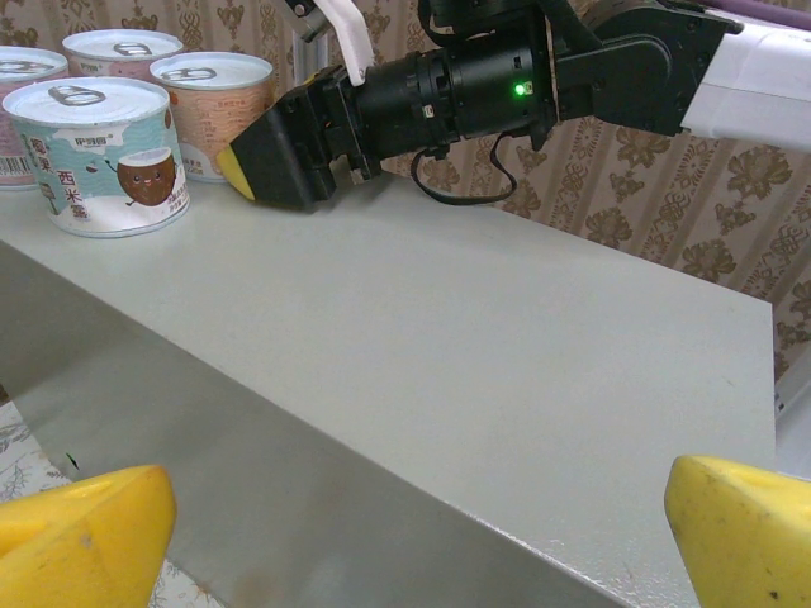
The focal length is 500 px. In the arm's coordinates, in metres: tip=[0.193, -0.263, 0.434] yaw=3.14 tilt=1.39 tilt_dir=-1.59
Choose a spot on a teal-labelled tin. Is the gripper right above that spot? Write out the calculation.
Teal-labelled tin: pixel (108, 157)
Where the gripper would land: below the image
Offset right in the image ≈ -0.151 m
Offset up in the image ≈ 0.184 m
Image right, in the arm's axes = (cos(yaw), sin(yaw)) = (cos(3.14), sin(3.14)) = (-1.000, 0.002)
Image up, in the arm's axes = (-sin(yaw), cos(yaw)) = (-0.002, -1.000)
Move = offset right · image right + offset up · image up = -0.151 · (-1.000, 0.002) + 0.184 · (-0.002, -1.000) = (0.151, -0.184) m
New position = tip + move = (0.193, -0.263) + (0.151, -0.184) = (0.344, -0.447) m
Length of the move = √(0.151² + (-0.184)²) = 0.238 m
Lined up (within 0.02 m)? 0.238 ≥ 0.02, so no
